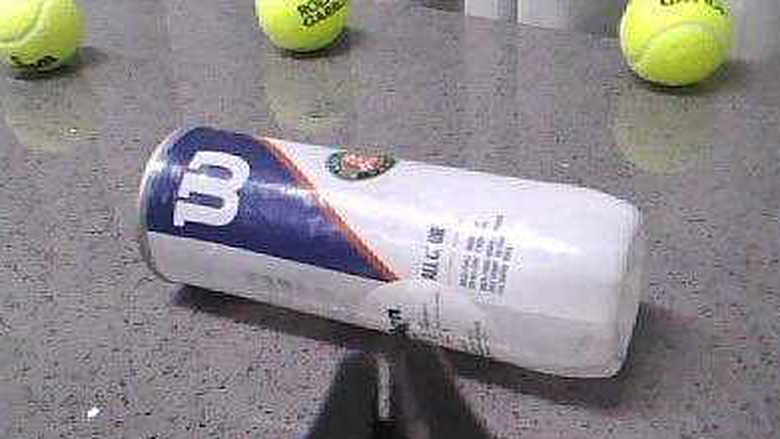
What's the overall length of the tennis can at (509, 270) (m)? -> 0.210 m
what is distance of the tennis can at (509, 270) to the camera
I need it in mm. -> 364 mm
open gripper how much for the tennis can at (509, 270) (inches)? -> 2.7 in
